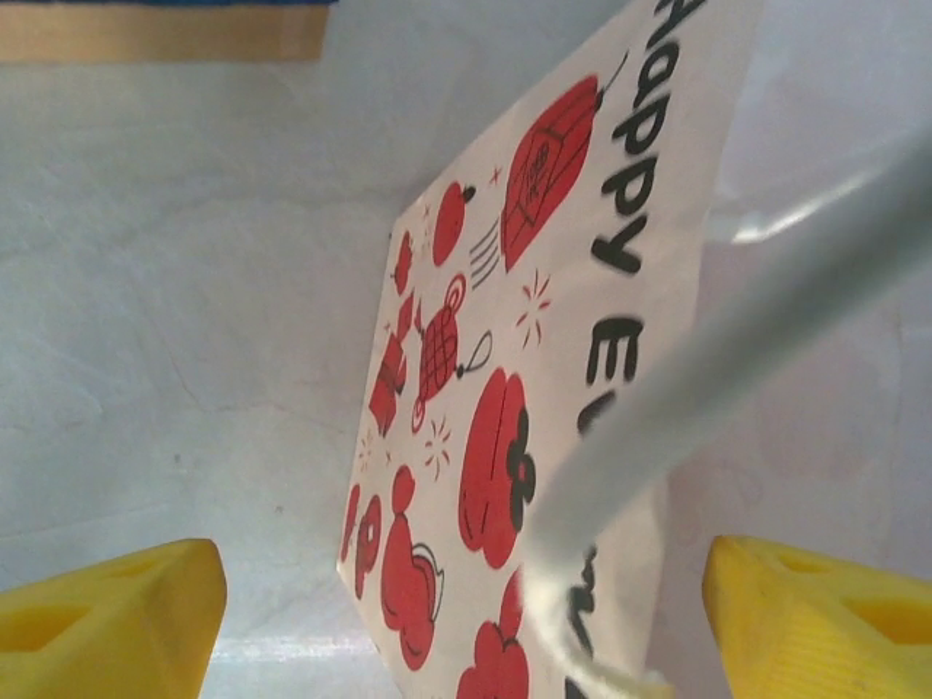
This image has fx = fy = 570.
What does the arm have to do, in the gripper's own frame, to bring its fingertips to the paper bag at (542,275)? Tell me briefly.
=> Move 0.022m to the right, 0.024m up and 0.076m forward.
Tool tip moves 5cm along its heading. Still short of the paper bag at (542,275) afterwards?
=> yes
